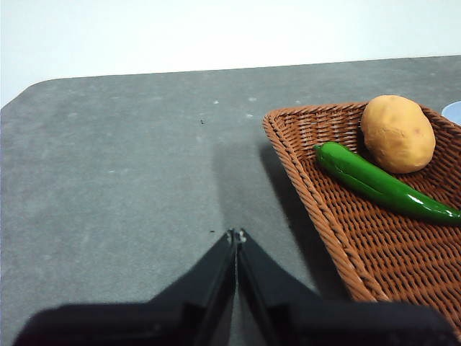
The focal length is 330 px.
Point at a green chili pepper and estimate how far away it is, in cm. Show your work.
Pixel: (382, 184)
Endpoints: (377, 203), (392, 176)
Size in pixels = √((392 - 377)² + (203 - 176)²) = 31 px
Physical size ≈ 2.9 cm
Distance = focal length × physical size / size in pixels = 330 × 2.9 / 31 = 30.9 cm
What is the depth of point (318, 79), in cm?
66.9
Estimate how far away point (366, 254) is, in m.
0.264
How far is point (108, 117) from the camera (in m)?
0.530
